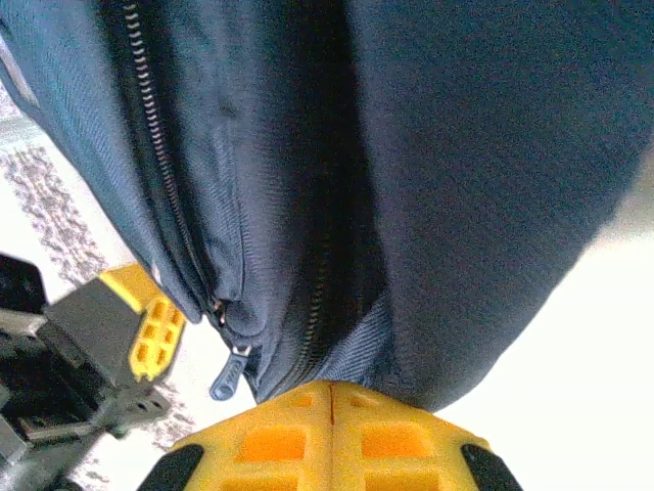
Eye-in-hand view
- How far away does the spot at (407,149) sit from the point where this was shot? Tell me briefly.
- The depth is 0.067 meters.
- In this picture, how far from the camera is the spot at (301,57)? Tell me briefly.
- 0.072 meters from the camera.
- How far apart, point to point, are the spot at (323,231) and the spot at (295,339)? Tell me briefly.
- It comes to 0.030 meters.
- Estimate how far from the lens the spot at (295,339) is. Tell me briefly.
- Approximately 0.102 meters.
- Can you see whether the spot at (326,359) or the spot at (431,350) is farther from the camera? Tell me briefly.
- The spot at (326,359) lies farther out.
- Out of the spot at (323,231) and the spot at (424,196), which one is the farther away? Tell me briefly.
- I think the spot at (323,231).
